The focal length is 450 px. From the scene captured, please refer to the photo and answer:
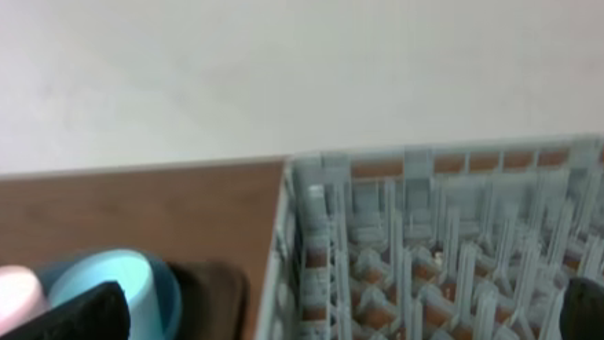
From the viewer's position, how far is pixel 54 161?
74.1 cm

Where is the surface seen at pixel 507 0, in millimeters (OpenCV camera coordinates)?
(276, -228, 572)

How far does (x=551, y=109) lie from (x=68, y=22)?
27.70 inches

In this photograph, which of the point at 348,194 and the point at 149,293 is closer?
the point at 149,293

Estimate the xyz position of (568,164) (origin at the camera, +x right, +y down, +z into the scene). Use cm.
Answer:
(30.5, -0.6, 48.6)

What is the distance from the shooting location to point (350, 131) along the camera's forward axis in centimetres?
68.4

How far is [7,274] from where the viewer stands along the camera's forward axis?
16.08 inches

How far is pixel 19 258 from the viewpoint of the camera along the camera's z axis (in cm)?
56.9

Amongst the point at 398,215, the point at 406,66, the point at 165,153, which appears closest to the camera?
the point at 398,215

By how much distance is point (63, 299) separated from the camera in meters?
0.38

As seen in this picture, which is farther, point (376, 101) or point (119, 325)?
point (376, 101)

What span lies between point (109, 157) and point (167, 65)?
19.1 centimetres

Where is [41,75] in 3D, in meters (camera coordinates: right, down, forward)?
(-0.373, -0.138, 0.664)

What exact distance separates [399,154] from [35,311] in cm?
37.4

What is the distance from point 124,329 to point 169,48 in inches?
23.36

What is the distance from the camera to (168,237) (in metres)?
0.57

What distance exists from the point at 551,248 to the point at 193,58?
514 mm

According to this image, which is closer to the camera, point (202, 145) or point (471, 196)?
point (471, 196)

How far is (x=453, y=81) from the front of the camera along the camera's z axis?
63.3 cm

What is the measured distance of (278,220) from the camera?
1.344 ft

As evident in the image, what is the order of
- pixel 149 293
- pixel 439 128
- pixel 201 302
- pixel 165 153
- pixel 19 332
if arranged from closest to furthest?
pixel 19 332 < pixel 149 293 < pixel 201 302 < pixel 439 128 < pixel 165 153

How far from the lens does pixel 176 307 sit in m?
0.41

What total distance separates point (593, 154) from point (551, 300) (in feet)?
0.63
